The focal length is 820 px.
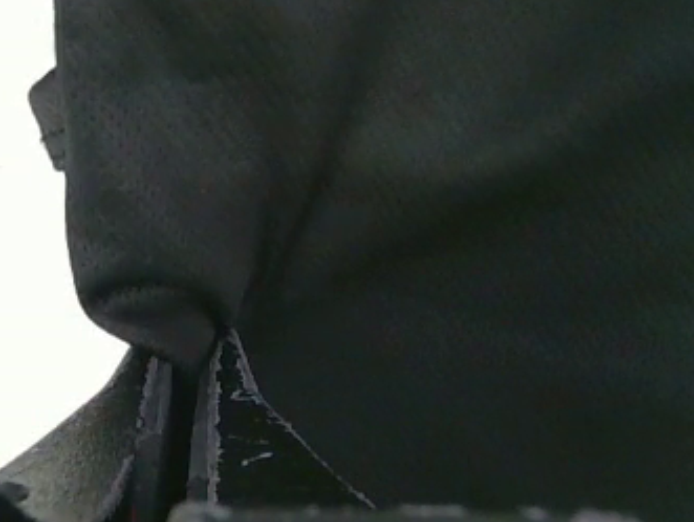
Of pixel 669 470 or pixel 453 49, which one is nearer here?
pixel 453 49

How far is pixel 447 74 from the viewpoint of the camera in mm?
136

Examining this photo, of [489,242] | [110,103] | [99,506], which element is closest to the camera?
[99,506]

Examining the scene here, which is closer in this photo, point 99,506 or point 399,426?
point 99,506

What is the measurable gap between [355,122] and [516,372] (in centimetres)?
5.4

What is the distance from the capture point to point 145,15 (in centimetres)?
12.2

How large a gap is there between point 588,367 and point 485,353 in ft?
0.060

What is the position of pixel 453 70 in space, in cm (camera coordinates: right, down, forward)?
(1.7, -3.1, 13.6)

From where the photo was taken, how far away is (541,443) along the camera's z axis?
157mm

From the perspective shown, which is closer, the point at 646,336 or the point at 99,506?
the point at 99,506

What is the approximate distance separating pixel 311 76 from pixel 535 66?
0.120 feet

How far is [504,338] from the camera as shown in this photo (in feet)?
0.495

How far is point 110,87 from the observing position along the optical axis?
0.403 feet

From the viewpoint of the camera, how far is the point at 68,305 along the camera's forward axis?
154mm

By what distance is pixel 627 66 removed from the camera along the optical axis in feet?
0.456

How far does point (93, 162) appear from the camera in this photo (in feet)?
0.401

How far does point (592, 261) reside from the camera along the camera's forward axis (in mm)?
148

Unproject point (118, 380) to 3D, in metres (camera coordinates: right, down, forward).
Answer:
(-0.031, 0.016, 0.110)

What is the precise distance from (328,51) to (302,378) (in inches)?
2.32

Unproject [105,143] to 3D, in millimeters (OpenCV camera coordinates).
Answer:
(-37, -18, 123)

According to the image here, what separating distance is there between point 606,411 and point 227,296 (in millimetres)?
74

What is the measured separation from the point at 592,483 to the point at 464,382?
0.032 m

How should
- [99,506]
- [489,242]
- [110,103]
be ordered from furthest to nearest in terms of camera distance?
[489,242] → [110,103] → [99,506]
